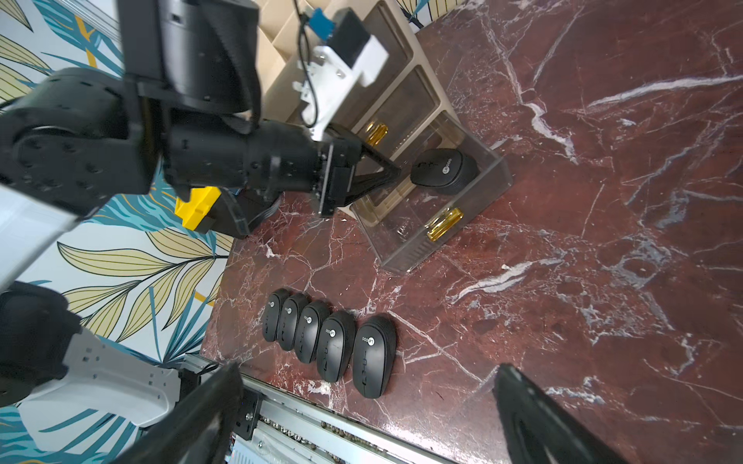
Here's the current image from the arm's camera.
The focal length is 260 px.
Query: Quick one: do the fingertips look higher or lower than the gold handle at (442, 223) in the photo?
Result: Lower.
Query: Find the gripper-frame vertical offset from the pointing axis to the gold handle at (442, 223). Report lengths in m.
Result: 0.05 m down.
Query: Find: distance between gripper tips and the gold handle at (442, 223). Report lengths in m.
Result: 0.25 m.
